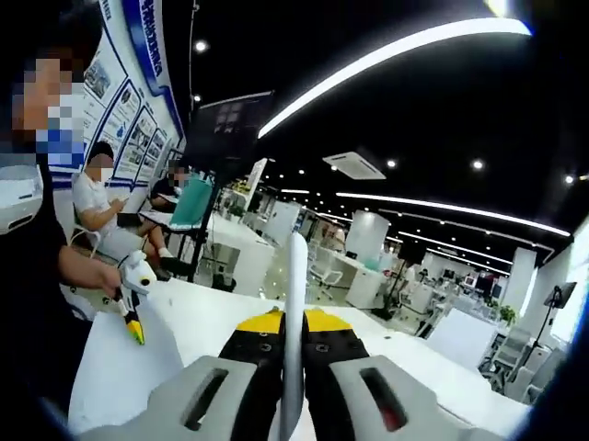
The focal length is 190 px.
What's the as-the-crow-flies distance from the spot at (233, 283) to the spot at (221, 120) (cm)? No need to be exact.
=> The distance is about 165 centimeters.
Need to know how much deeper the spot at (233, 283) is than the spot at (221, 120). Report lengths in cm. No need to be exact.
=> Estimated 113 centimeters.
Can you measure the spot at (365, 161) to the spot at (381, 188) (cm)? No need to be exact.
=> Around 174 centimeters.
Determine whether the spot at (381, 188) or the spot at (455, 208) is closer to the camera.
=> I'd say the spot at (455, 208).
